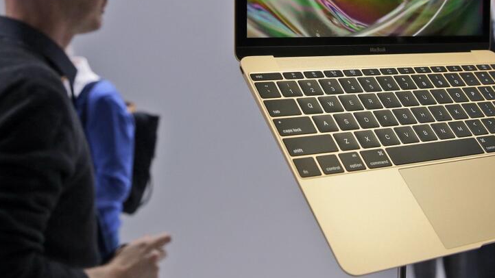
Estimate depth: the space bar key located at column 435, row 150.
660 mm.

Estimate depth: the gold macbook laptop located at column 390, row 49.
765 mm.

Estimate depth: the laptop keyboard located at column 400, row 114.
679 mm.

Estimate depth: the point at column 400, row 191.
615 mm.

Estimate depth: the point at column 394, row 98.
696 mm.

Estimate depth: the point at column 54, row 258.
822 mm.

